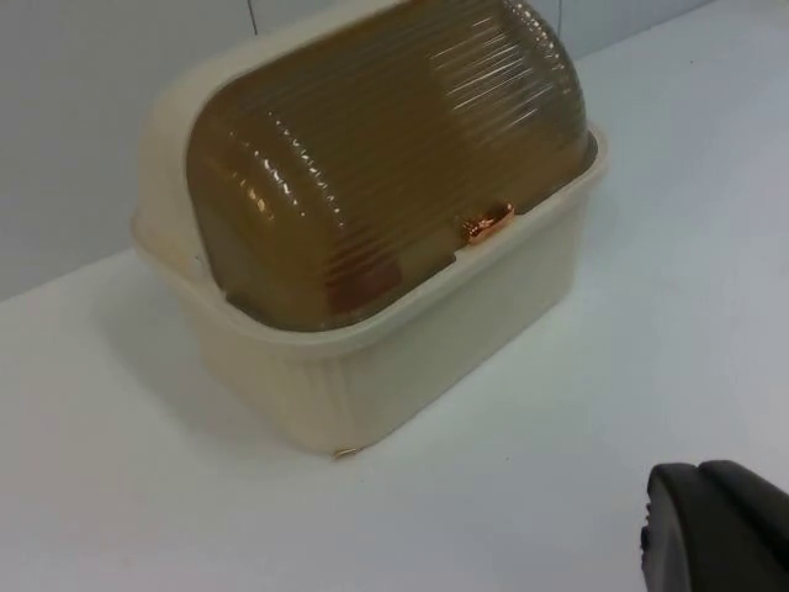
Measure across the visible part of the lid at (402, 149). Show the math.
Real size ≈ 29.8 cm
Opposite edges: (203, 243), (574, 69)
Size in the image = √((574 − 203)² + (243 − 69)²) = 410 px
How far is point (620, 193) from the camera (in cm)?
76.1
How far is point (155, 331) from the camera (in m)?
0.67
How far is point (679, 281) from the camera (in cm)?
65.3
